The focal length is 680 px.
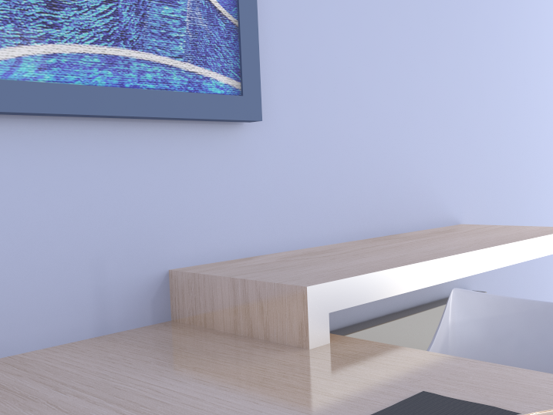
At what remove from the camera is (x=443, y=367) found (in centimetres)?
115

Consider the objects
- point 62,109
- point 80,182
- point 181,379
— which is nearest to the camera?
point 181,379

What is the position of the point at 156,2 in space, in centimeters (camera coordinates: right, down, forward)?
(-26, -45, 154)

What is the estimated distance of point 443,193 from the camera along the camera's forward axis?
2.44m

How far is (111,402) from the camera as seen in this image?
1.07 metres

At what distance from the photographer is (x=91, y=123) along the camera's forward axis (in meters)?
1.51

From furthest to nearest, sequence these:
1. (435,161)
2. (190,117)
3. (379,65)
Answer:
(435,161), (379,65), (190,117)

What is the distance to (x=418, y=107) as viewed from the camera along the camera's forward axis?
2332 mm

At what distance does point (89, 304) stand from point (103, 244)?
0.13m

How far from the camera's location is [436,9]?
241cm

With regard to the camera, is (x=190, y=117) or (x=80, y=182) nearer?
(x=80, y=182)

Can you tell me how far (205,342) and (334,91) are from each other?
94 centimetres

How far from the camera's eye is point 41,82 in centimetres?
136

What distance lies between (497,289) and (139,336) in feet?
5.57

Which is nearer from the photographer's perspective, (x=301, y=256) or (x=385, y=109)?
(x=301, y=256)

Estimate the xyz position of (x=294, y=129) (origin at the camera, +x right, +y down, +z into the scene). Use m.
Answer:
(0.05, -0.22, 1.93)

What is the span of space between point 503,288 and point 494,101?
76cm

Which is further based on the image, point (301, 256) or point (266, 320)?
point (301, 256)

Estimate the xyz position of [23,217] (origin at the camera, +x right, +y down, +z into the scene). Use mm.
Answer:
(-507, 19, 1412)

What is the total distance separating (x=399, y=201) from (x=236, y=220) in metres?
0.70

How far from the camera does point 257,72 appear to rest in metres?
1.74

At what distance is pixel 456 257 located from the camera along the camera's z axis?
167 centimetres

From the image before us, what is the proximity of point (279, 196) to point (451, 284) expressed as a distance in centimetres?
92
